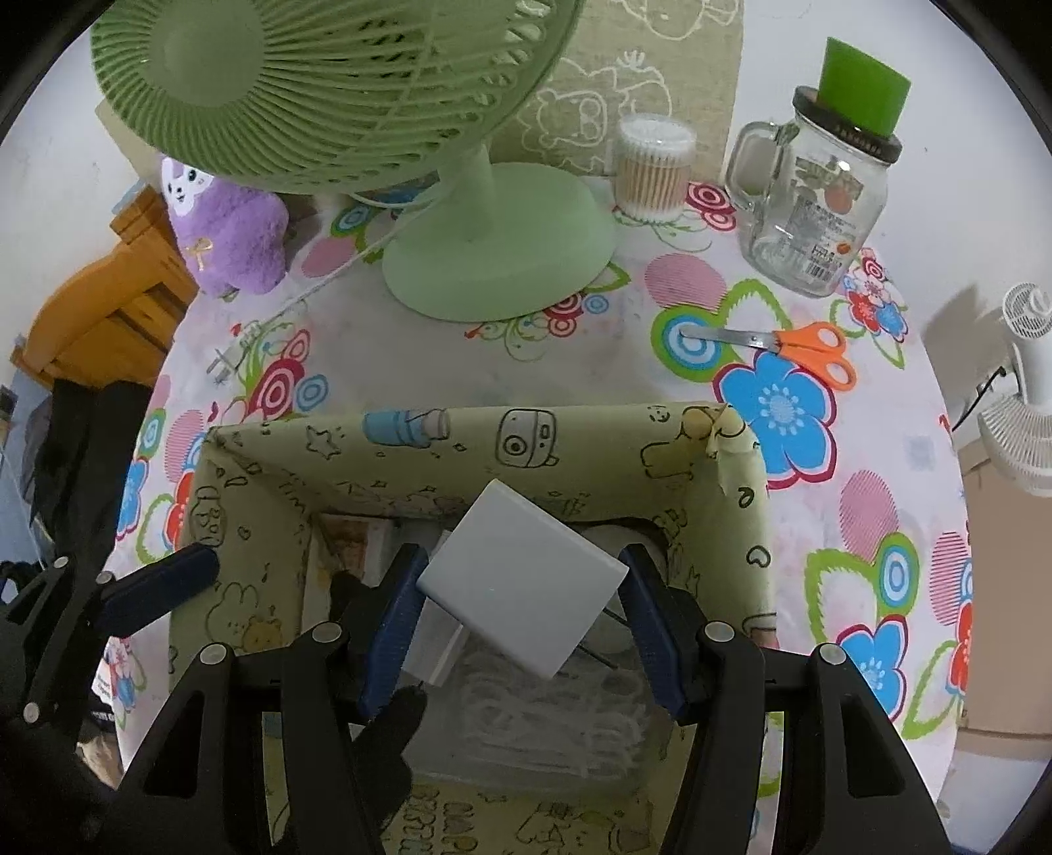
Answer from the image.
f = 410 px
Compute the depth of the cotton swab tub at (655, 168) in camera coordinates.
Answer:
21.6 cm
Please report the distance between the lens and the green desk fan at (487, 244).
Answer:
23.9 cm
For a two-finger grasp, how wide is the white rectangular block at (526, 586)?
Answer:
4.4 cm
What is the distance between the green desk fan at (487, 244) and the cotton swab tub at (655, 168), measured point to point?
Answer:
12.9 cm
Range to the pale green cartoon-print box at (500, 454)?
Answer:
11.3 cm
